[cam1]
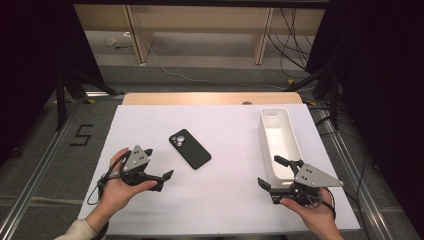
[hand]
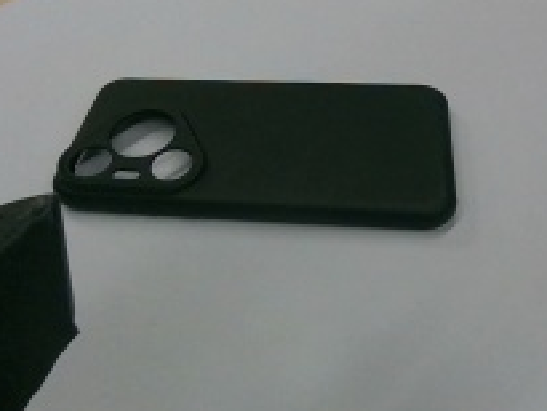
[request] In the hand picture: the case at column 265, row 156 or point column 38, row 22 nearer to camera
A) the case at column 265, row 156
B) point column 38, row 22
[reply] A) the case at column 265, row 156
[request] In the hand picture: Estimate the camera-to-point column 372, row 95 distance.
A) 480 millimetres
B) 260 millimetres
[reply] B) 260 millimetres
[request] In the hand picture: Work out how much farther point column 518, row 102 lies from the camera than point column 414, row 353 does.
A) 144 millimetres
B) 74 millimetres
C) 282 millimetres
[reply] B) 74 millimetres
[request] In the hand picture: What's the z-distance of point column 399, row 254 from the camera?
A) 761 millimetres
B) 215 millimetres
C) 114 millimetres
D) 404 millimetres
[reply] B) 215 millimetres
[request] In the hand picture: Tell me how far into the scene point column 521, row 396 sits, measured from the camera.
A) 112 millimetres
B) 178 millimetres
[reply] B) 178 millimetres
